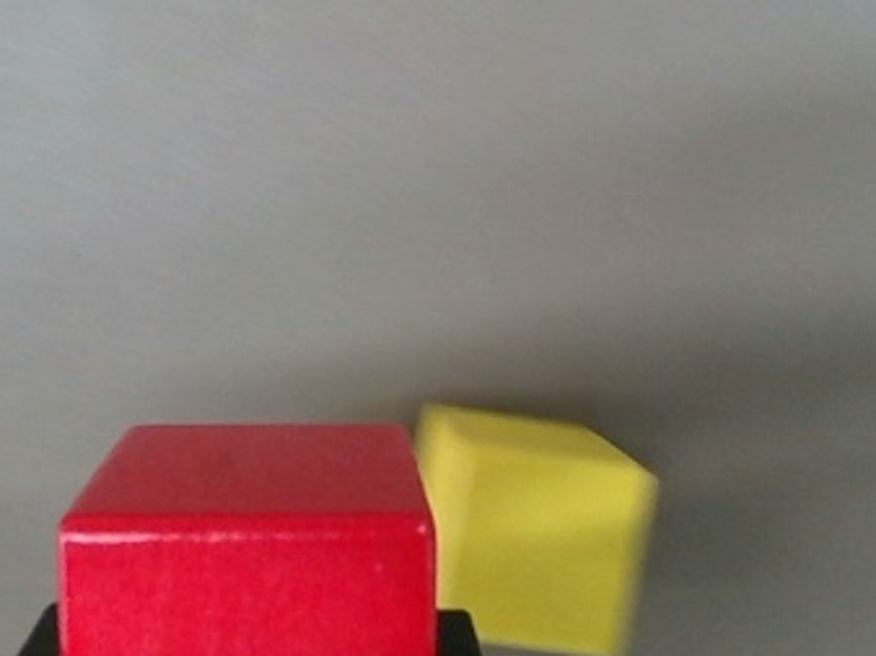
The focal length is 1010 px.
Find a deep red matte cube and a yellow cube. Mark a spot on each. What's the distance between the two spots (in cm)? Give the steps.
Deep red matte cube: at (244, 587), depth ~ 13.1 cm
Yellow cube: at (545, 509), depth ~ 24.4 cm
Difference in the image plane ~ 6.7 cm
Depth difference = 24.4 - 13.1 = 11.3 cm
Total distance = sqrt(difference in the image plane**2 + depth difference**2) = sqrt(6.7**2 + 11.3**2) = 13.1 cm
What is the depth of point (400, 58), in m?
0.29
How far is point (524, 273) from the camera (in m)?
0.29
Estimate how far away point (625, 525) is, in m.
0.24
